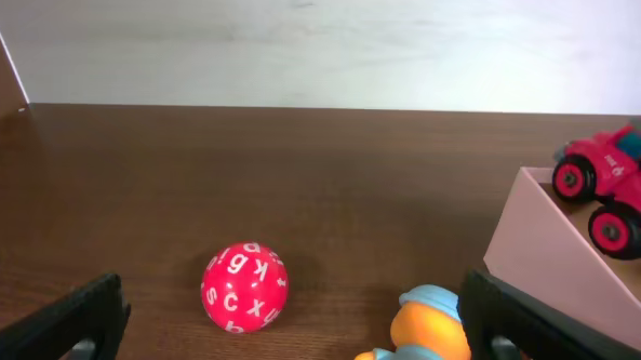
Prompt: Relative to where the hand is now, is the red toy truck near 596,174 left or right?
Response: right

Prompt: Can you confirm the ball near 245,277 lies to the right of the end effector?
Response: no

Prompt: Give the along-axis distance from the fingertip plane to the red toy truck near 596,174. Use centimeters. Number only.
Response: 13

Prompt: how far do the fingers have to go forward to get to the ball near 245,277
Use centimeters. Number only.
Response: 11

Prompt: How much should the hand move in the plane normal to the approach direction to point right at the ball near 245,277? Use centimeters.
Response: 3 left, 10 down

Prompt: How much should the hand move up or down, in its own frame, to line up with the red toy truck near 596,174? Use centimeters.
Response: 3 down

